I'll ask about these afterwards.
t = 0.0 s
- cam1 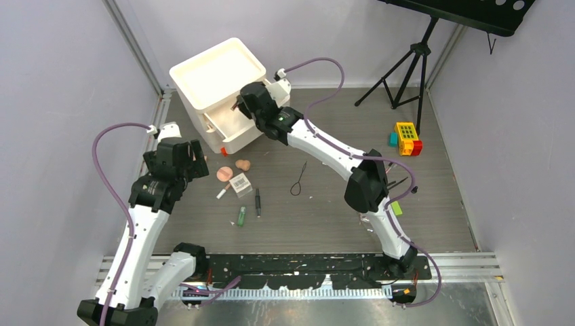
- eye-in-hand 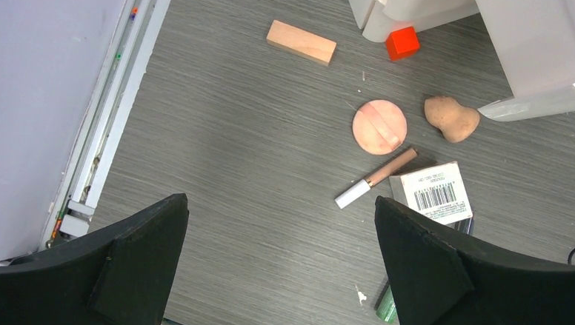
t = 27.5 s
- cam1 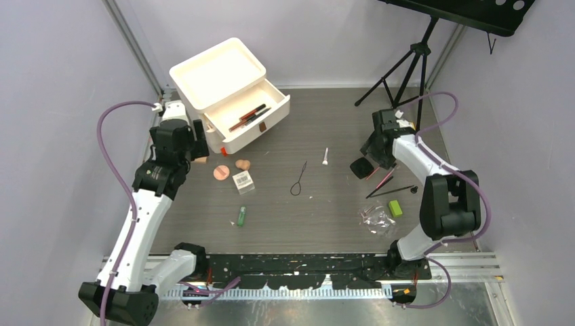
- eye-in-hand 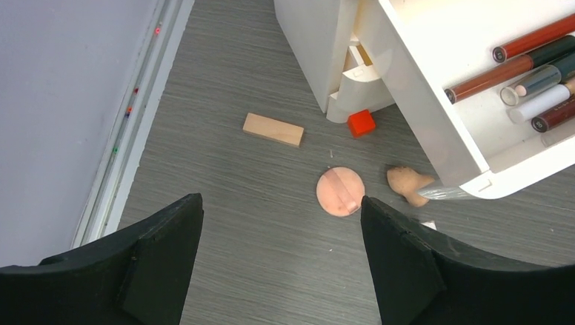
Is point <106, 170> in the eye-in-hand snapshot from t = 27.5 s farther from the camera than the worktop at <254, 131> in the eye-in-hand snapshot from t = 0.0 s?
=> Yep
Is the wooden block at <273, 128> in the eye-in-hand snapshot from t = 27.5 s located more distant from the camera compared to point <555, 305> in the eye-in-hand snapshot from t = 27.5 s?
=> Yep
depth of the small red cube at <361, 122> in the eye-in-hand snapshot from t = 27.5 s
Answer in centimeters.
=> 39.1
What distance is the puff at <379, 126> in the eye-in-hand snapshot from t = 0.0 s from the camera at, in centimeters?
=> 34.6
